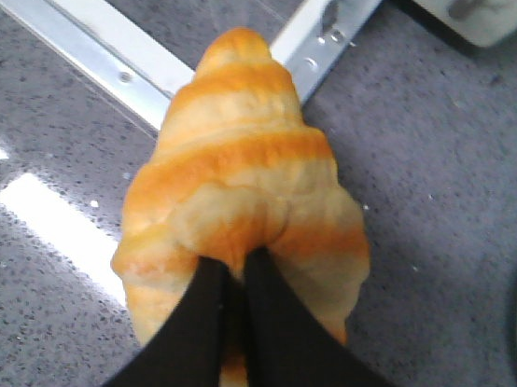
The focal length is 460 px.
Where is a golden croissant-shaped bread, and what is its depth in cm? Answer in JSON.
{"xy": [237, 179], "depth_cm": 11.5}
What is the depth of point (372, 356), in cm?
27.0
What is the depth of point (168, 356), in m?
0.071
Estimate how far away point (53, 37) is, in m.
0.258
